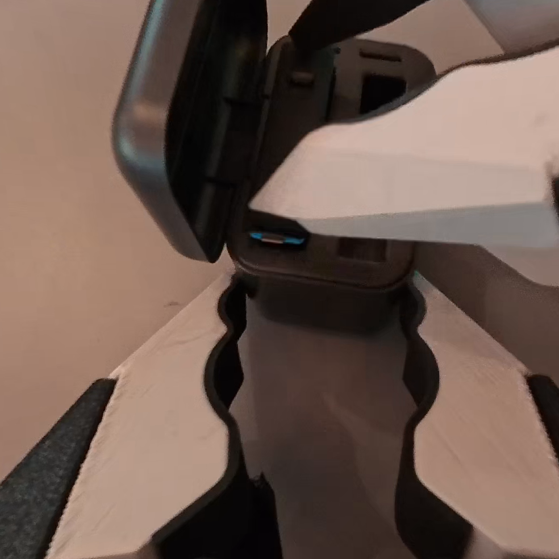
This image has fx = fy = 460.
between pixel (20, 58) and pixel (66, 397) which is further from camera
A) pixel (20, 58)
B) pixel (66, 397)
Answer: A) pixel (20, 58)
the camera and pixel (196, 221) less than 22 centimetres apart?
A) Yes
B) No
Answer: A) Yes
Is pixel (83, 266) in front of pixel (184, 243), as seen from the camera?
A) Yes
B) No
Answer: B) No
Pixel (66, 397) to pixel (184, 243), how far?
A) 17.5 centimetres
B) 12.2 centimetres
C) 25.2 centimetres
D) 8.5 centimetres
Answer: D) 8.5 centimetres
If I'm looking through this camera, how far away is pixel (384, 533)?
A) 6.5 centimetres
B) 13.0 centimetres
C) 3.2 centimetres
Answer: B) 13.0 centimetres
Where along the depth axis is pixel (464, 301), counting from the camera?
A) 15.5 centimetres
B) 5.6 centimetres
C) 25.6 centimetres
D) 9.3 centimetres
Answer: A) 15.5 centimetres
